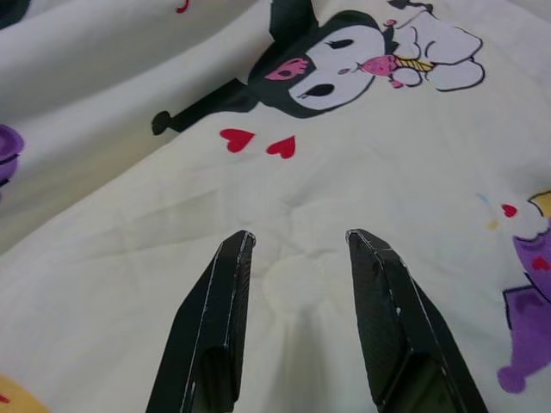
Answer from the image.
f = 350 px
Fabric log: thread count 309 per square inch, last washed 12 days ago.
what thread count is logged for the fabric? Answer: The fabric's logged thread count is 309 per square inch.
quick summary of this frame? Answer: Two dark gripper fingers are held apart over a white fabric printed with cartoon characters and small red hearts.
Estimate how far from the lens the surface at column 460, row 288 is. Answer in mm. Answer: 186
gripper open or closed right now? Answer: Open
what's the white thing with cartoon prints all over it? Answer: A printed fabric sheet
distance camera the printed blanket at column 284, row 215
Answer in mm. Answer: 211
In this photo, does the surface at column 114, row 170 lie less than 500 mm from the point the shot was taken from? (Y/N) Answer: Y.
